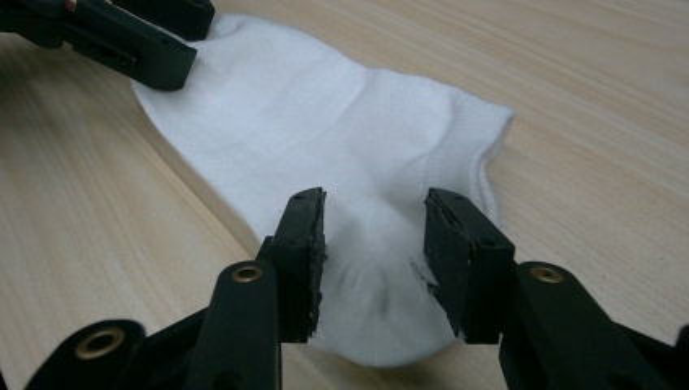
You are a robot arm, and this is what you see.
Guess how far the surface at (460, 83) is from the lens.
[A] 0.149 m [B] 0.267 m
[A]
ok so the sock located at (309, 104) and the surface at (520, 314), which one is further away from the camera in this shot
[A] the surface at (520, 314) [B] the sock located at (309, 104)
[B]
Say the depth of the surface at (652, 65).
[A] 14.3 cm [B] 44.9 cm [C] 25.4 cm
[A]
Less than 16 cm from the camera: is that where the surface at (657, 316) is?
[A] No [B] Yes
[B]
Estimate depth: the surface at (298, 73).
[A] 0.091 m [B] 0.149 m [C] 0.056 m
[B]
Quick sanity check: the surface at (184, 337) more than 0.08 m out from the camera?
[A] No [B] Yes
[A]
